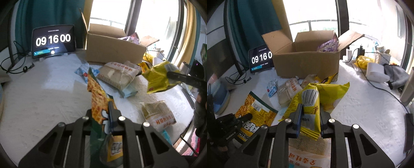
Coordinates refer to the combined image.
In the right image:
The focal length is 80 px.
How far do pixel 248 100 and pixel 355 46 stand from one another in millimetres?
2189

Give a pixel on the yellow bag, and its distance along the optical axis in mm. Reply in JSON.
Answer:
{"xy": [310, 102], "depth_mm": 94}

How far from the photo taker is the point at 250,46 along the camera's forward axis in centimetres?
44.6

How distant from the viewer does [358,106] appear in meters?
0.21

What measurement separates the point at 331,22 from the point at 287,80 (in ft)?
6.16

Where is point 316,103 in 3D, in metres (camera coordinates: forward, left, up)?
(0.090, -0.008, -0.022)

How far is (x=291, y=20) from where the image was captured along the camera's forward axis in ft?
4.72

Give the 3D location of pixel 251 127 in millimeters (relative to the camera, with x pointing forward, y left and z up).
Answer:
(162, 173, -127)

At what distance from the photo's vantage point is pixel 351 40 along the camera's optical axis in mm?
223

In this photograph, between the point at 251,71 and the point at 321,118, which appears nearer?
the point at 321,118

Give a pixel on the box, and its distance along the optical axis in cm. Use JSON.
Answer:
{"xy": [306, 64], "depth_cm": 28.4}

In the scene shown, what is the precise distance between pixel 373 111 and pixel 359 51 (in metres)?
0.34

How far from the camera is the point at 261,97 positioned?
296 millimetres

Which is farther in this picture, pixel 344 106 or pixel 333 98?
pixel 344 106

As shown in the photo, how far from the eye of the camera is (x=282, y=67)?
321 mm

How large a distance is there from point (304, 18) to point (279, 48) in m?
1.72

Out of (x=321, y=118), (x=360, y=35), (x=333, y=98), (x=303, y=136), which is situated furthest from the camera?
(x=360, y=35)

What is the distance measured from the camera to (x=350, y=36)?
25.3 centimetres

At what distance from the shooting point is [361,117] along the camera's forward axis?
185 mm
